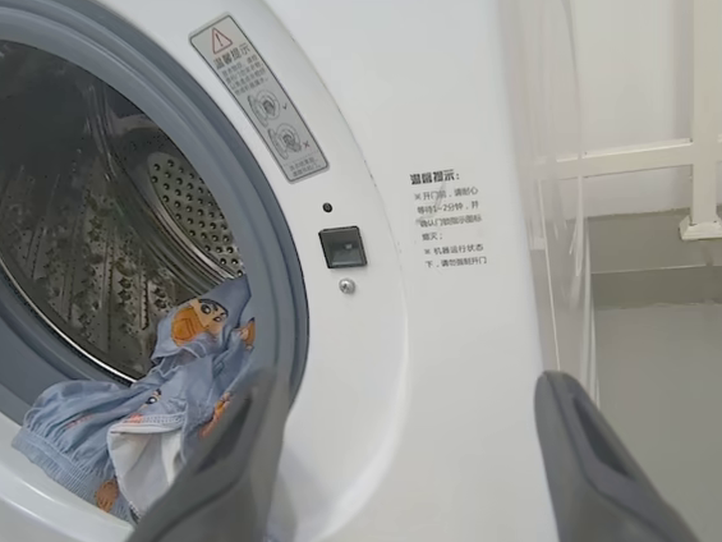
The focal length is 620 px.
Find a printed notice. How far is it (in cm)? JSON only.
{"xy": [447, 209], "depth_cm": 27.7}
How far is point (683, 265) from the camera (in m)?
1.033
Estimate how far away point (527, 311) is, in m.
0.293
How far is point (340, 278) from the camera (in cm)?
33.5
